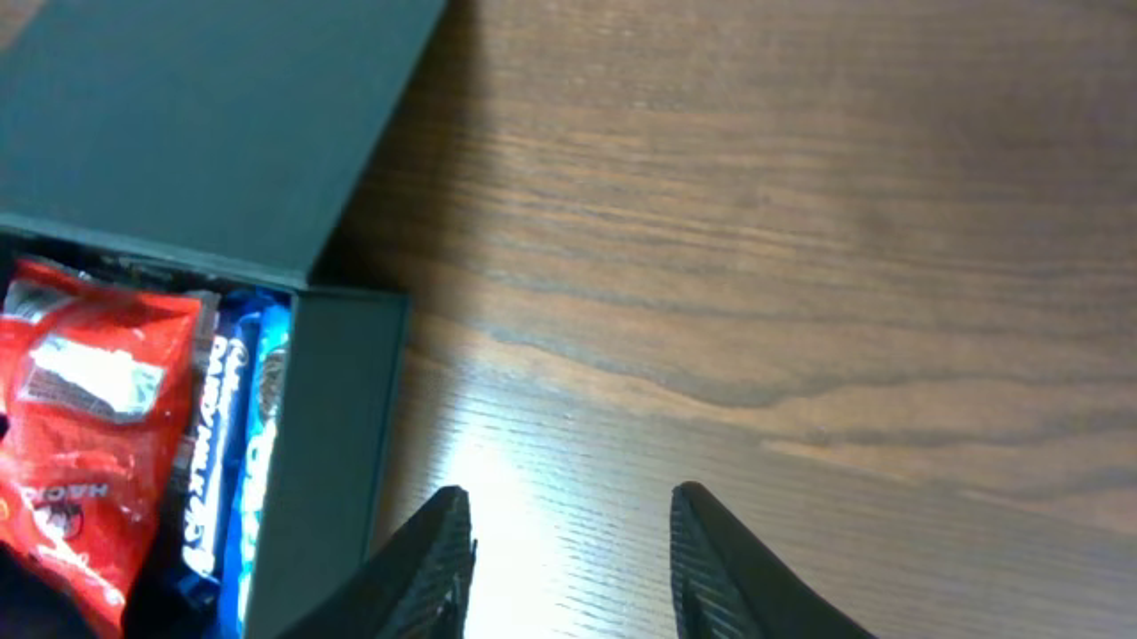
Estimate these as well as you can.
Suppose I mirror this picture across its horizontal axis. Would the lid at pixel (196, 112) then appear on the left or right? Left.
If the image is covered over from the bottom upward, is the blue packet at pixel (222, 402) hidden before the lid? Yes.
